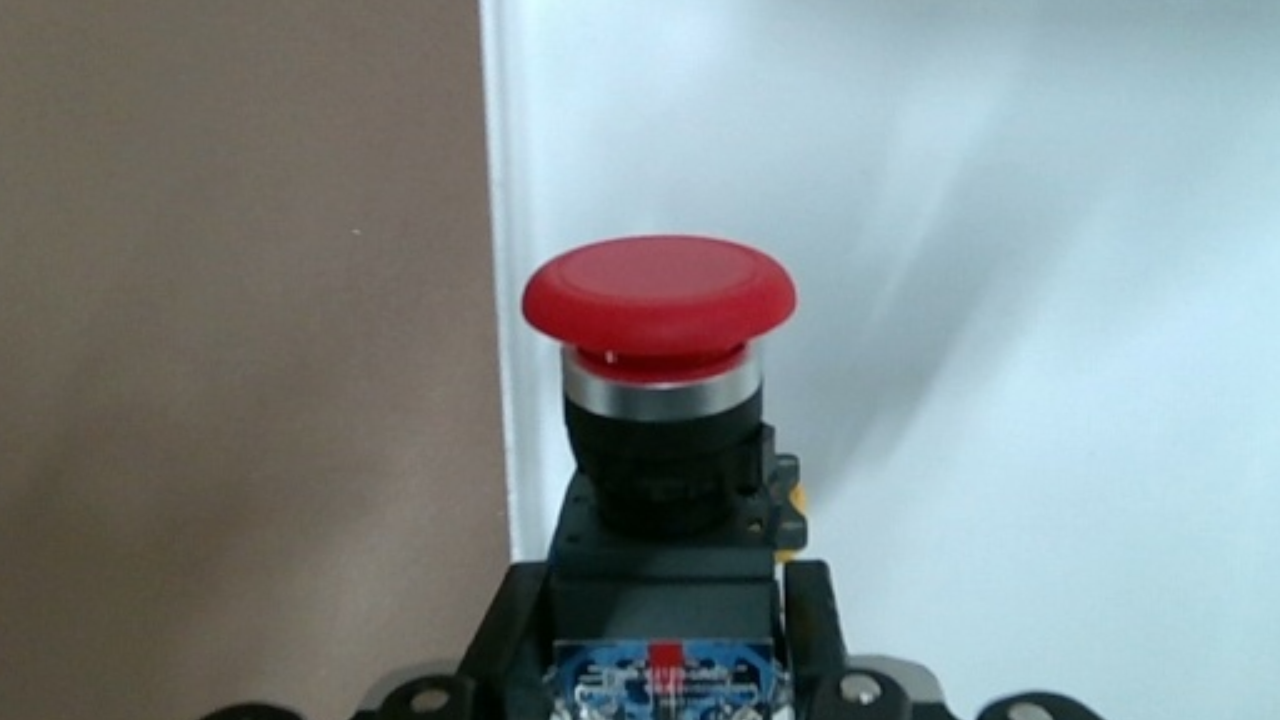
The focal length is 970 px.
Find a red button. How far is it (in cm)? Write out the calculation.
Pixel: (661, 303)
Endpoints: (523, 306), (793, 306)
Apparent size = 793 - 523 = 270 px
Physical size ~ 4.0 cm
Depth = focal length * physical size / apparent size = 970 * 4.0 / 270 = 14.4 cm
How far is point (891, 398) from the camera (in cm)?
31.4
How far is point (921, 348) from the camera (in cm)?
31.0
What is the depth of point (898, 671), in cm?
12.8
